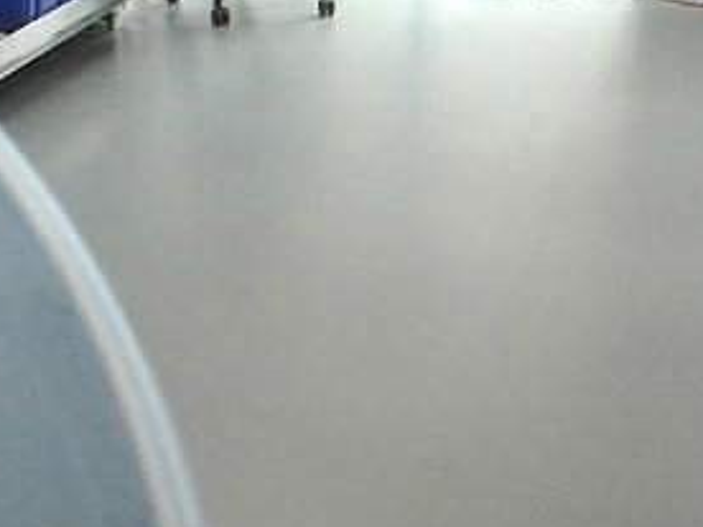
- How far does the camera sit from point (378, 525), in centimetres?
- around 174.2 cm
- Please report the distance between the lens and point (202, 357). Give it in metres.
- around 2.166 m
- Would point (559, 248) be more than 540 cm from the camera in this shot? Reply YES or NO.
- NO
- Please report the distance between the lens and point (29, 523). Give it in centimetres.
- around 14.0 cm
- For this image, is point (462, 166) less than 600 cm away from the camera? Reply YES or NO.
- YES
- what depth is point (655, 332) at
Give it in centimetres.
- around 224.9 cm
